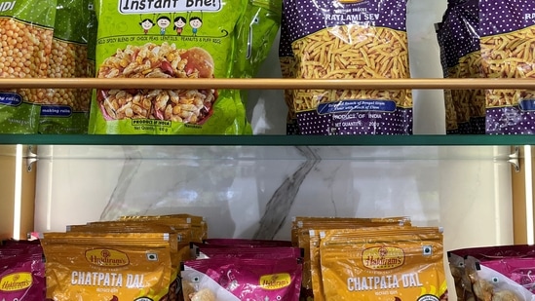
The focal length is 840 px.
Looking at this photo, what's the depth of the yellow snack packet near 107,266?
a: 108 cm
b: 65 cm

a

